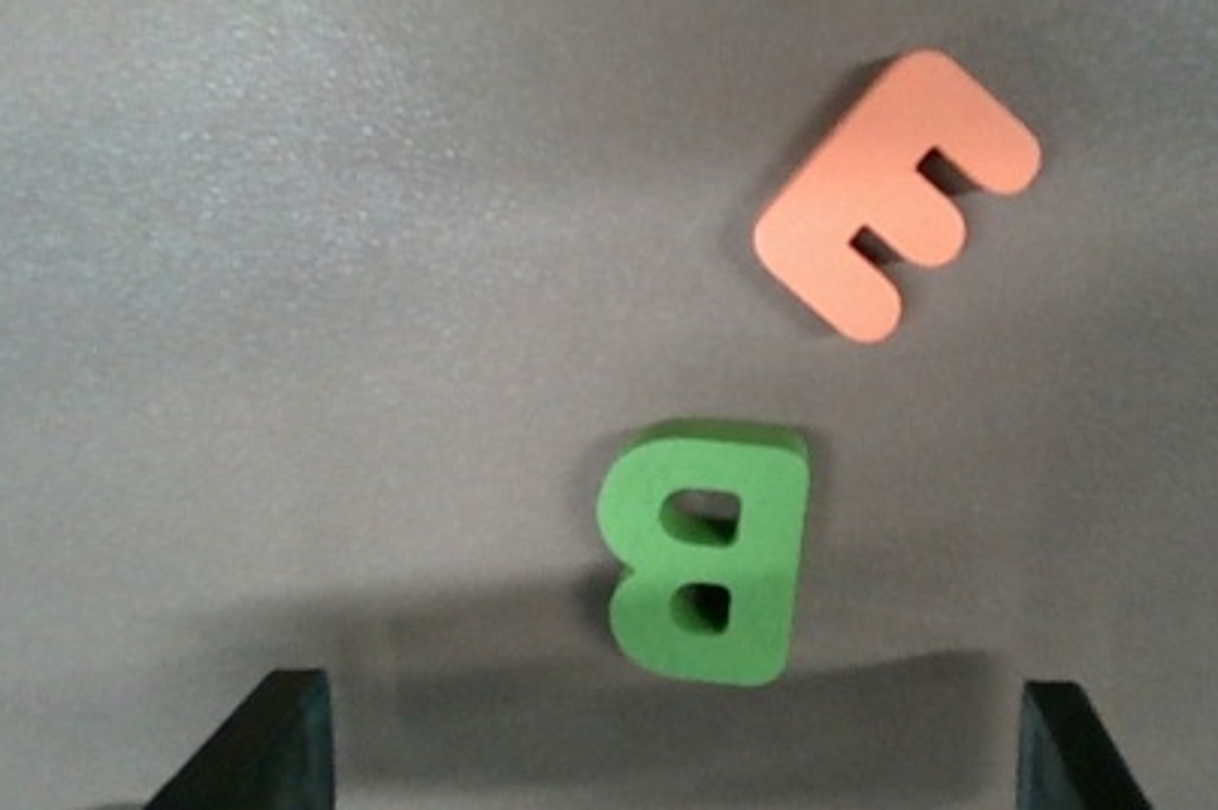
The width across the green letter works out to 2.4 cm.
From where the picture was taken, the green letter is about 15.3 cm away.
